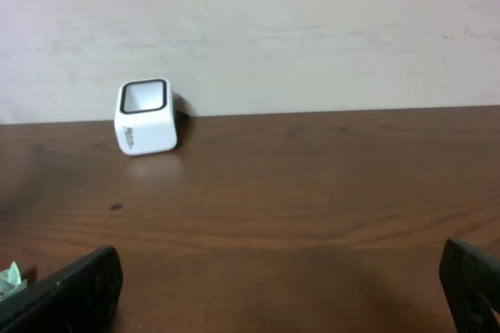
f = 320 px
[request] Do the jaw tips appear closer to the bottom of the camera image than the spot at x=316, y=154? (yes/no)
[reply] Yes.
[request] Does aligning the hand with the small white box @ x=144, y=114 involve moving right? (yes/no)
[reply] No.
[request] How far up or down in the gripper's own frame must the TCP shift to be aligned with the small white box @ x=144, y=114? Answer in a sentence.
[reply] The up/down move of the end effector in its own frame that lines it up with the small white box @ x=144, y=114 is 2.7 in down.
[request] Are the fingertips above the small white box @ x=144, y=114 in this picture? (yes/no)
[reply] No.
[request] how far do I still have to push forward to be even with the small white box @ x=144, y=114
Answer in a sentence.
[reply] In the gripper's forward direction, the gap from the tips to the small white box @ x=144, y=114 measures 15.0 in.
